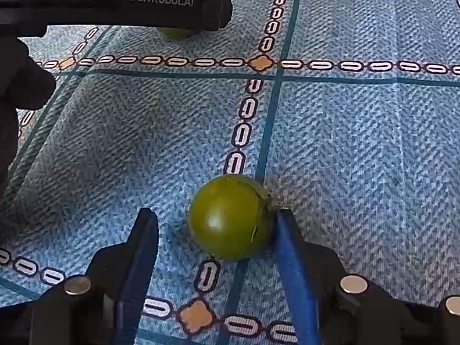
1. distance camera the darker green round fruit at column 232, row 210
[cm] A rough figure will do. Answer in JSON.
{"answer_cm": 11}
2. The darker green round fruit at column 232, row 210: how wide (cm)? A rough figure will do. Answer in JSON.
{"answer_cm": 3}
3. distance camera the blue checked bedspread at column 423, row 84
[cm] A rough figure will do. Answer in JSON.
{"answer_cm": 16}
